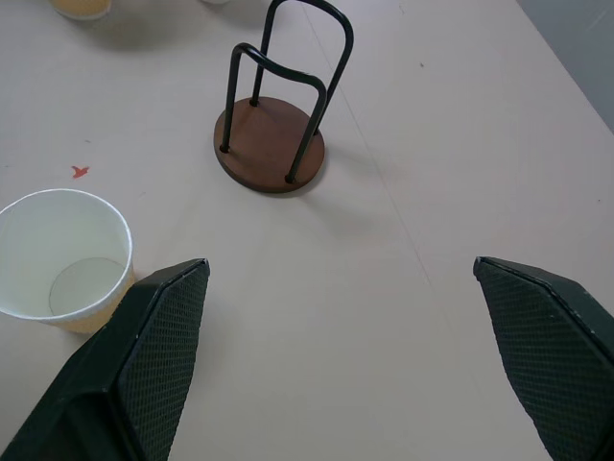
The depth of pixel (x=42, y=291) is 24.9 cm.
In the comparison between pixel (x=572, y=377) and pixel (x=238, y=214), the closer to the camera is pixel (x=572, y=377).
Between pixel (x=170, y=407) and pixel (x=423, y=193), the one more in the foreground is pixel (x=170, y=407).
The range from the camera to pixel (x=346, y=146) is 38.4 cm.
